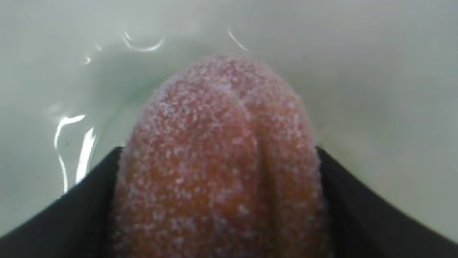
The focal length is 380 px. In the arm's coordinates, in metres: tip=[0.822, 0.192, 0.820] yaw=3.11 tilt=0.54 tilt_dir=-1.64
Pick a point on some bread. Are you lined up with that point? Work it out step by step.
Bread: at (218, 172)
Spot straight below the gripper: (217, 174)
Offset right in the picture ≈ -0.002 m
Offset up in the picture ≈ 0.004 m
Picture right, in the arm's axes = (cos(yaw), sin(yaw)) = (cos(3.11), sin(3.11)) = (-1.000, 0.032)
Picture up, in the arm's axes = (-sin(yaw), cos(yaw)) = (-0.032, -1.000)
Move = offset right × picture right + offset up × picture up = -0.002 × (-1.000, 0.032) + 0.004 × (-0.032, -1.000) = (0.002, -0.004) m
Target = tip + move = (0.822, 0.192) + (0.002, -0.004) = (0.824, 0.188) m
Distance to move = √(0.002² + (-0.004)²) = 0.004 m
Lined up (within 0.02 m)? 0.004 < 0.02, so yes
